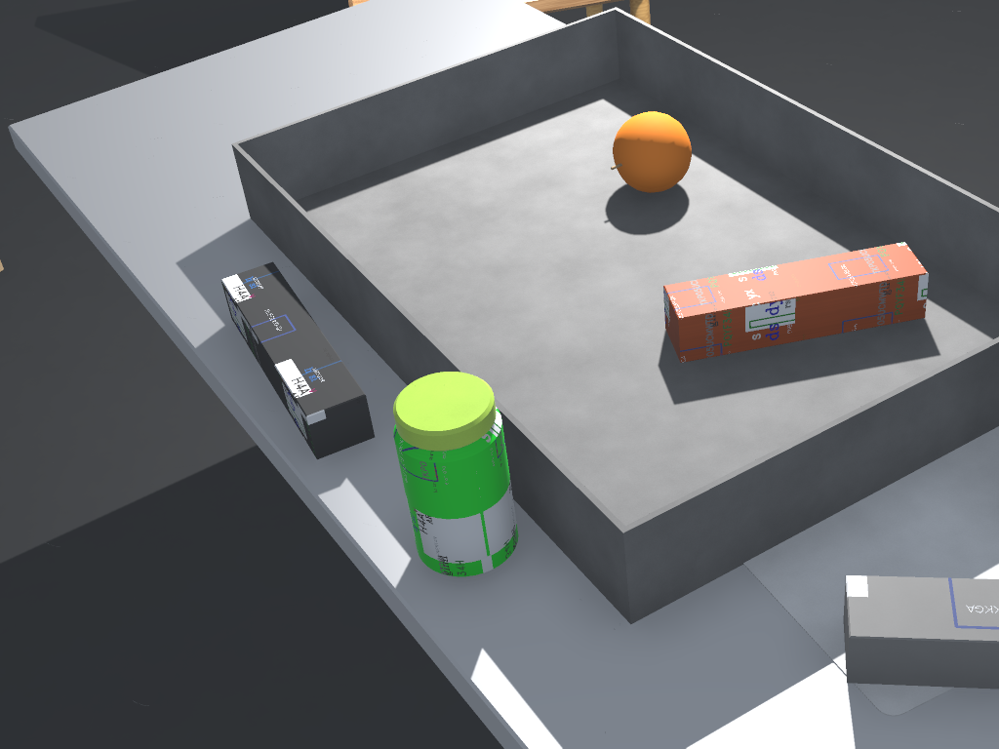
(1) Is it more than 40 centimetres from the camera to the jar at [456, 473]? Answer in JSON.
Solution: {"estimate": true}
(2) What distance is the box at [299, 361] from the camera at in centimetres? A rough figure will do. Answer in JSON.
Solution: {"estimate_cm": 102}
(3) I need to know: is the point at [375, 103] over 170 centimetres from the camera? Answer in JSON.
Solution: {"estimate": false}
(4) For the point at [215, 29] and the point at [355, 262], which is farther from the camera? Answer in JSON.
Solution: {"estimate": "point at [215, 29]"}
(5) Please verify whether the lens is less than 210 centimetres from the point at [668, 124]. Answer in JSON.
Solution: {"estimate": true}
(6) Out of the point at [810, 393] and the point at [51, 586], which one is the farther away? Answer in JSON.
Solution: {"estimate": "point at [51, 586]"}
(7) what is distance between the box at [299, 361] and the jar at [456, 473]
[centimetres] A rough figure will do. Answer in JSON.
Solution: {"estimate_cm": 24}
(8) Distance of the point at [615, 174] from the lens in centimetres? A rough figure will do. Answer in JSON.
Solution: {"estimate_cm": 126}
